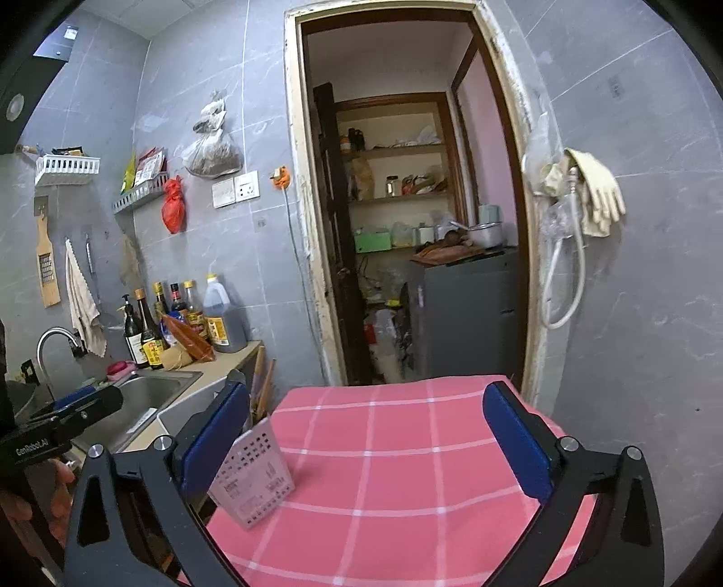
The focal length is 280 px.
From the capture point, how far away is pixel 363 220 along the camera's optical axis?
2.089 m

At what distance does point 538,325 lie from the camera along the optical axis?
803 mm

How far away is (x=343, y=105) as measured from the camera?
1697mm

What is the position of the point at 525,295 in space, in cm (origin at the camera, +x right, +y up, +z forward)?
(57.3, 3.2, 86.4)

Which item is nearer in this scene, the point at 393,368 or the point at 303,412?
the point at 303,412

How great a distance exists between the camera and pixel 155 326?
28.47 inches

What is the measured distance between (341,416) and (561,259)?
77.8 cm

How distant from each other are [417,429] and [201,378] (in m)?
0.581

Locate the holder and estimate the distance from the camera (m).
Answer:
(253, 479), 0.261 m

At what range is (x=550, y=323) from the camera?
2.499 ft

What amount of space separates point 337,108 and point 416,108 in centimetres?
61.1

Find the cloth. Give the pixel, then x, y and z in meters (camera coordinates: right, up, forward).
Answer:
(407, 474), at (0.061, -0.233, 0.328)

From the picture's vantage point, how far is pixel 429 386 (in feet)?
1.644

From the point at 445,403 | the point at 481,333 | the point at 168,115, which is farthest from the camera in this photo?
the point at 481,333

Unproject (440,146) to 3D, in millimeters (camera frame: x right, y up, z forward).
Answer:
(581, 1199, 1795)

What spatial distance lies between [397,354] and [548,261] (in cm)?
124.5

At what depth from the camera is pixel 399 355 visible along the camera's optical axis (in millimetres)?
1852

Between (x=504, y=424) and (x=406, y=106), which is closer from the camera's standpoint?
(x=504, y=424)

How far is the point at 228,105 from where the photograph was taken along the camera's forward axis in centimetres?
68.0
